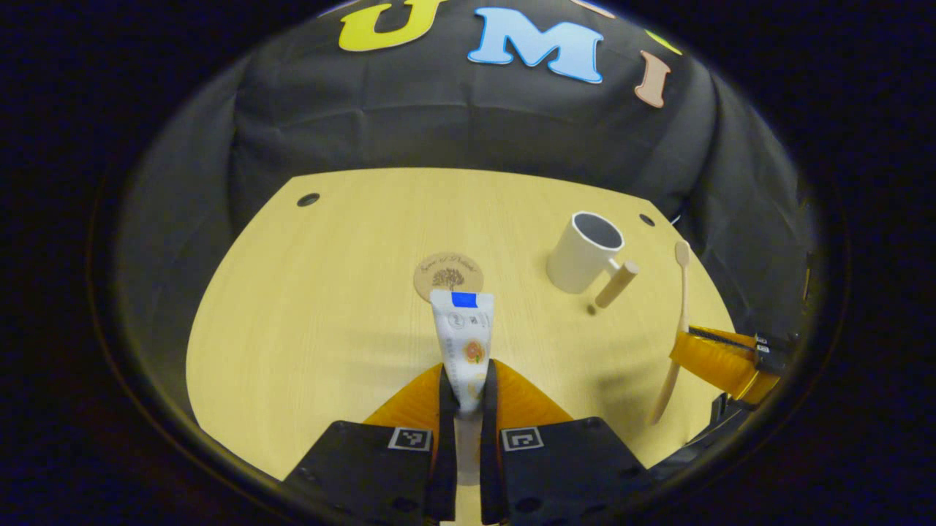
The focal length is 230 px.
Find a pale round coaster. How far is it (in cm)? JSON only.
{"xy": [447, 271], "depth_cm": 33.8}
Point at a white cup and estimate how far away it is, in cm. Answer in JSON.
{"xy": [589, 245], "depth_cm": 27.0}
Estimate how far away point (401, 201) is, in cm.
45.3
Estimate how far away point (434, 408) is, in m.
0.09
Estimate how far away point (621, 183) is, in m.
0.72
